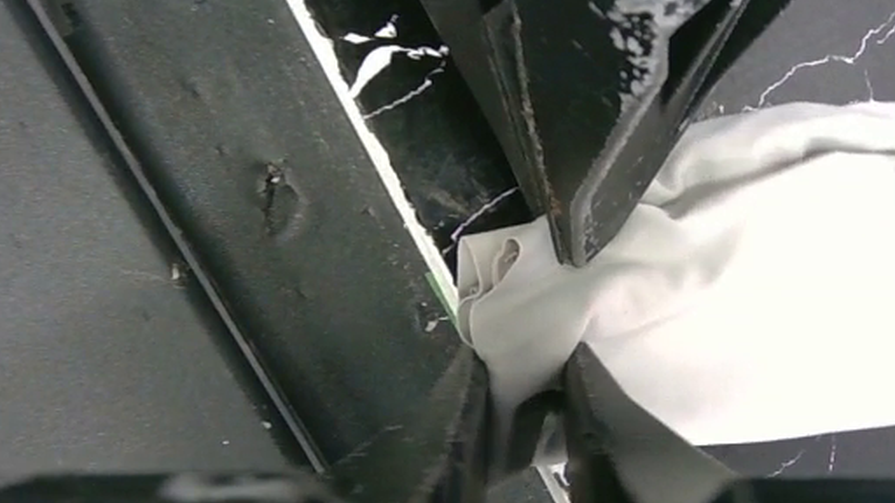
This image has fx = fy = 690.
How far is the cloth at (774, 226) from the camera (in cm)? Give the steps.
Actual size ~ 8.0 cm
Opposite edges: (768, 108), (785, 438)
Size in the image = sqrt((785 - 768)**2 + (438 - 108)**2) = 330 px
Depth = focal length * actual size / size in the image = 690 * 8.0 / 330 = 16.7 cm
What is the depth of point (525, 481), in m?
0.152
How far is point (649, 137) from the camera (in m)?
0.118
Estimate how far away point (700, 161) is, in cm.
15.0
